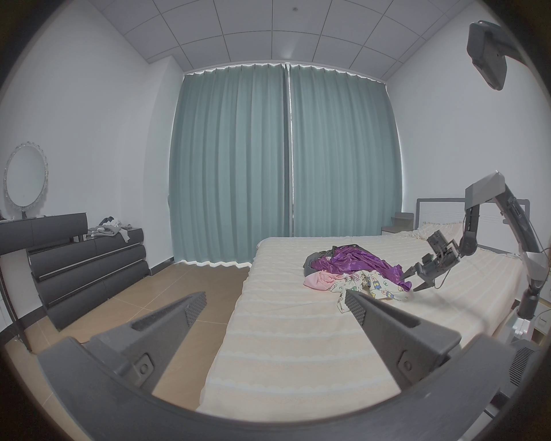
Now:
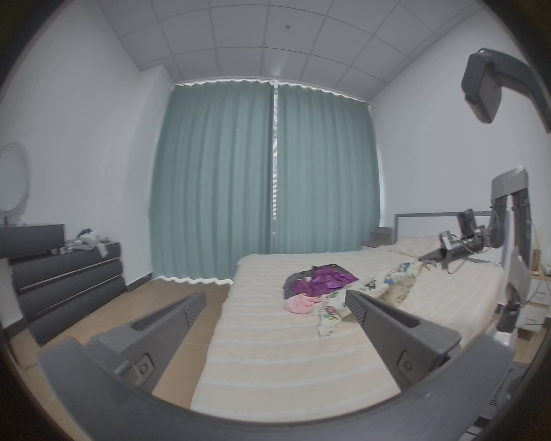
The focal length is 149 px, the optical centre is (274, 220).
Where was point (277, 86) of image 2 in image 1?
[290, 69]
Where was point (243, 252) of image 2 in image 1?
[262, 235]
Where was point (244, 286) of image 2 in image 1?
[264, 265]
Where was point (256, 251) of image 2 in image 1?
[276, 234]
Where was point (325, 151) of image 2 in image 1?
[342, 133]
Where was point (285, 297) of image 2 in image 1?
[306, 274]
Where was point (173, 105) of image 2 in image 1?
[186, 95]
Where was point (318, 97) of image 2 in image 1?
[333, 78]
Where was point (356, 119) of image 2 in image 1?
[373, 100]
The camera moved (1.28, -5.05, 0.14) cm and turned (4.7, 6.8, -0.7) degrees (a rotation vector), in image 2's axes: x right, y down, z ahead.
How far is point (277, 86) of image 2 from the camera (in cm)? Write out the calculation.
Same point in image 1: (290, 69)
Lens distortion: too large to triangulate
Depth: about 177.2 cm
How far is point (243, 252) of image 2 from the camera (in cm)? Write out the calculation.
Same point in image 1: (262, 235)
Lens distortion: small
Without the rotation = (262, 235) rotated by (-4.7, -6.8, 0.7) degrees = (243, 248)
Parallax in y = 248 - 252 = -4 px, too small to triangulate
Depth: about 174.9 cm
